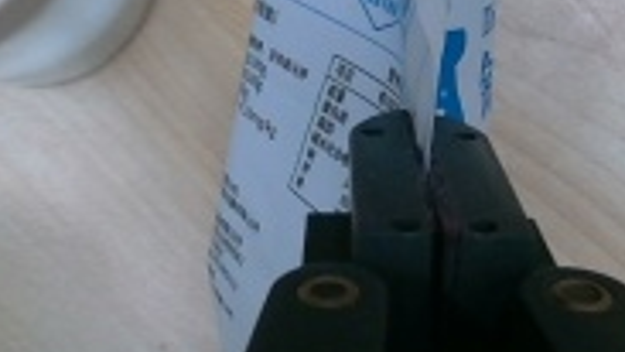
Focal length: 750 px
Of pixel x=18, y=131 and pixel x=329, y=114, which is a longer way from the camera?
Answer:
Comparing pixel x=18, y=131 with pixel x=329, y=114, the object at greater depth is pixel x=18, y=131.
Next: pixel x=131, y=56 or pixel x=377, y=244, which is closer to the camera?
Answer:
Pixel x=131, y=56 and pixel x=377, y=244 differ in depth, and the closer of them is pixel x=377, y=244.
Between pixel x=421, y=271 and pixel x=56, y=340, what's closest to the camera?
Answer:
Depth-wise, of pixel x=421, y=271 and pixel x=56, y=340, the nearer is pixel x=421, y=271.
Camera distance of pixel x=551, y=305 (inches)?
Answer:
From where the picture was taken, pixel x=551, y=305 is about 2.8 inches away.
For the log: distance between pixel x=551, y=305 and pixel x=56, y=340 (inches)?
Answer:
Measured in 3D, the distance from pixel x=551, y=305 to pixel x=56, y=340 is 8.1 inches.
